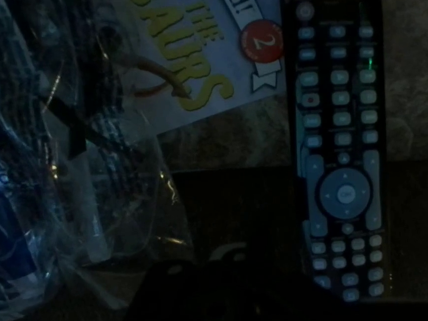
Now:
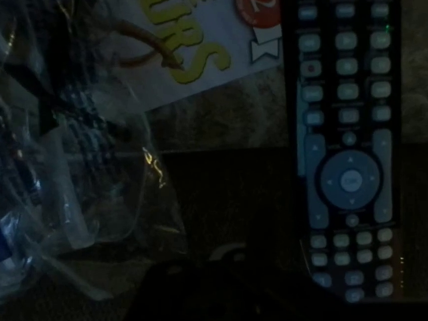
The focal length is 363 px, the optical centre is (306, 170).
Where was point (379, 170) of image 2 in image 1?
[369, 184]
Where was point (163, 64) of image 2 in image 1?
[173, 94]
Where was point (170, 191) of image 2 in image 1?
[180, 207]
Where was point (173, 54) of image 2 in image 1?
[182, 85]
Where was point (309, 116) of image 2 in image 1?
[309, 139]
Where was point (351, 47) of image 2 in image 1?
[344, 82]
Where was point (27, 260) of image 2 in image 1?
[45, 275]
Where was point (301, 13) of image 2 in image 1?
[302, 54]
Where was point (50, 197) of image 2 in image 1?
[79, 213]
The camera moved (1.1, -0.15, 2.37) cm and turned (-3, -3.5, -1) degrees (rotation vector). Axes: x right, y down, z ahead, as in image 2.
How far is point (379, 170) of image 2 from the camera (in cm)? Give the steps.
In image 1: (369, 184)
Lens distortion: small
Without the rotation = (369, 184) rotated by (3, 3.5, 1) degrees = (392, 166)
Shift in x = 392 − 379 = 13 px
Pixels from centre = 392 − 306 = 86 px
Depth = (focal length × move right − pixels from centre × move ahead) / shift = (363 × 1.1 − 86 × 2.37) / 13 = (399.3 − 203.82) / 13 = 195.48 / 13 = 15.0 cm
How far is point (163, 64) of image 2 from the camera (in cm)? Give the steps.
In image 1: (173, 94)
Lens distortion: small
Without the rotation = (173, 94) rotated by (3, 3.5, 1) degrees = (198, 74)
Shift in x = 198 − 163 = 35 px
Pixels from centre = 198 − 306 = -108 px
Depth = (focal length × move right − pixels from centre × move ahead) / shift = (363 × 1.1 − (-108) × 2.37) / 35 = (399.3 − (-255.96)) / 35 = 655.26 / 35 = 18.7 cm
